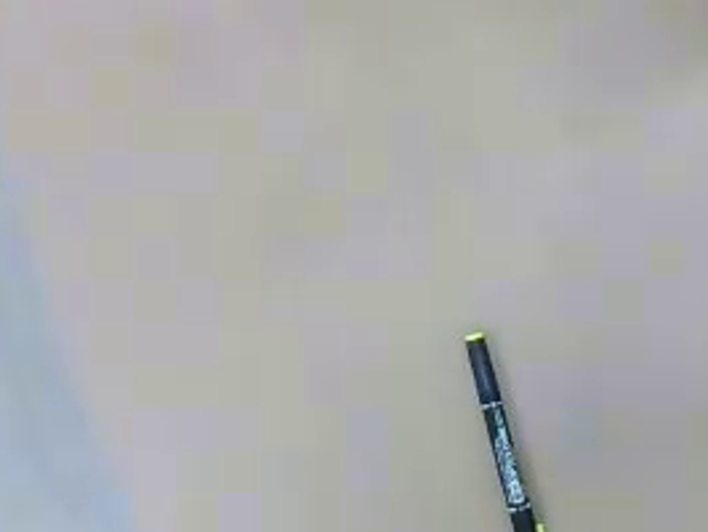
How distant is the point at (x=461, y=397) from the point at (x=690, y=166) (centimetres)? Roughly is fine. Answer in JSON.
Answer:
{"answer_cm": 16}
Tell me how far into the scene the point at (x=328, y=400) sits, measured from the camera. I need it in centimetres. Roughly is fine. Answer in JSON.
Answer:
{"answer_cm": 49}
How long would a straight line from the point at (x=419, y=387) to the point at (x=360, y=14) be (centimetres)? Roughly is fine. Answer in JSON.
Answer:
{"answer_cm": 19}
